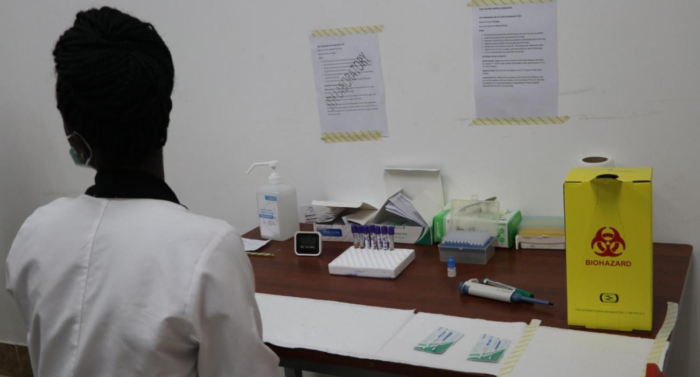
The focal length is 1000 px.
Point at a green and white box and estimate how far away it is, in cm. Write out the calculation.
Pixel: (501, 230)
Edges: (433, 224), (517, 228)
Apparent size = sqrt((517 - 433)**2 + (228 - 224)**2) = 84 px
True size ~ 20.3 cm
Distance from the camera = focal length * true size / apparent size = 1000 * 20.3 / 84 = 241.7 cm
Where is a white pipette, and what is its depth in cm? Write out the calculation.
Pixel: (496, 293)
Edges: (459, 285), (553, 304)
Apparent size = sqrt((553 - 459)**2 + (304 - 285)**2) = 96 px
True size ~ 20.0 cm
Distance from the camera = focal length * true size / apparent size = 1000 * 20.0 / 96 = 208.3 cm
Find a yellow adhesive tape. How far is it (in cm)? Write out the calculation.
Pixel: (519, 120)
Edges: (469, 123), (568, 119)
Apparent size = sqrt((568 - 469)**2 + (123 - 119)**2) = 99 px
True size ~ 24.3 cm
Distance from the camera = focal length * true size / apparent size = 1000 * 24.3 / 99 = 245.5 cm
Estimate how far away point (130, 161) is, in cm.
165.6
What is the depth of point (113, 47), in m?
1.595
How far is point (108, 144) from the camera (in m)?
1.620
